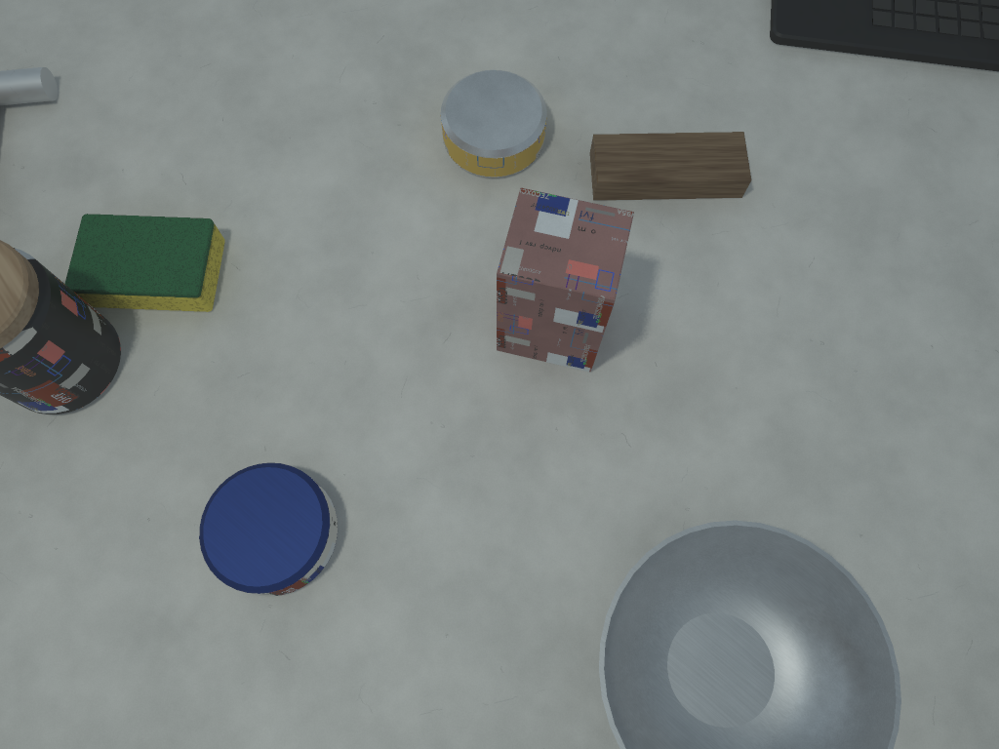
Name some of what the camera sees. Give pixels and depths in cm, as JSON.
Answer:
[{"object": "bowl", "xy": [746, 648], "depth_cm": 50.2}, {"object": "box", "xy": [559, 278], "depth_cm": 45.6}]

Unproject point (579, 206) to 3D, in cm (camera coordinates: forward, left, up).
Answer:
(47.3, -4.9, 10.4)

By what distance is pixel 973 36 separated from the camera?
66.2 cm

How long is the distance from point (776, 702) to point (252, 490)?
366 millimetres

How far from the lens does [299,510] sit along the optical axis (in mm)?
500

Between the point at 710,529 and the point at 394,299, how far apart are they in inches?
11.26

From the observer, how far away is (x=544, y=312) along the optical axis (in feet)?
1.613

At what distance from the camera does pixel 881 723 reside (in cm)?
44.3

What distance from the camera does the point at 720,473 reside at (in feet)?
1.788

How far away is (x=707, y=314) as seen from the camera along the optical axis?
1.925 feet

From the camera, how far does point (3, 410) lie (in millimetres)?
559

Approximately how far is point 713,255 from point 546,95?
20.1 centimetres

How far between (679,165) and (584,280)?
7.98 inches

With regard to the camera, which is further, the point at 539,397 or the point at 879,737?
the point at 539,397

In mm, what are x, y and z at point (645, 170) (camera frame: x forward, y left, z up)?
(599, -114, 160)

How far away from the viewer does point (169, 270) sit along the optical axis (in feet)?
1.846

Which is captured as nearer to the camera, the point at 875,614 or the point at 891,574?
the point at 875,614

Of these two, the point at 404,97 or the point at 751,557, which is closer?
the point at 751,557
